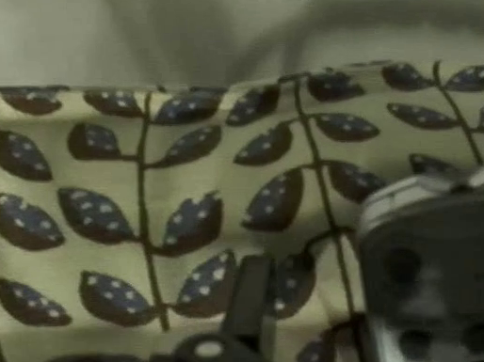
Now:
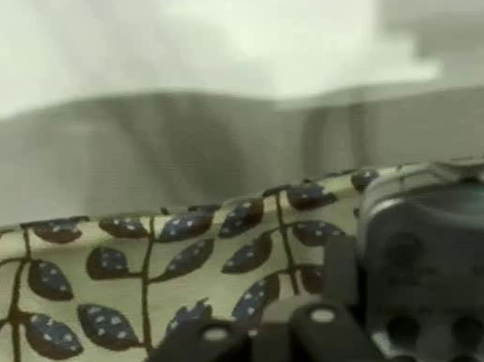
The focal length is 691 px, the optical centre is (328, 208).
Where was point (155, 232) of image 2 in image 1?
[151, 113]
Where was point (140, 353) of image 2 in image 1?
[136, 249]
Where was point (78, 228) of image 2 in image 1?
[57, 99]
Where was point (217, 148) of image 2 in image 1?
[212, 34]
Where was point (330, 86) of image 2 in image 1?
out of view
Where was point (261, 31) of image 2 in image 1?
out of view
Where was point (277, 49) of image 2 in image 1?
out of view
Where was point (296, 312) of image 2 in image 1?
on the gripper
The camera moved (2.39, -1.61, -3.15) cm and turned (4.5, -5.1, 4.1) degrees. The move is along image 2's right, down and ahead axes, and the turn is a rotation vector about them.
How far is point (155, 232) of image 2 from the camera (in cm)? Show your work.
In image 1: (151, 113)
Lens distortion: small
Corrected for the turn = (151, 113) rotated by (-4.5, 5.1, -4.1) degrees = (212, 179)
Shift in x = 212 − 155 = 57 px
Pixels from centre = 212 − 328 = -116 px
Depth = (focal length × move right − pixels from centre × move ahead) / shift = (691 × 2.39 − (-116) × (-3.15)) / 57 = (1651.49 − 365.4) / 57 = 1286.09 / 57 = 22.6 cm
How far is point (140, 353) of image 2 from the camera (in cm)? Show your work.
In image 1: (136, 249)
Lens distortion: small
Corrected for the turn = (136, 249) rotated by (-4.5, 5.1, -4.1) degrees = (205, 314)
Shift in x = 205 − 140 = 65 px
Pixels from centre = 205 − 328 = -123 px
Depth = (focal length × move right − pixels from centre × move ahead) / shift = (691 × 2.39 − (-123) × (-3.15)) / 65 = (1651.49 − 387.45) / 65 = 1264.04 / 65 = 19.4 cm
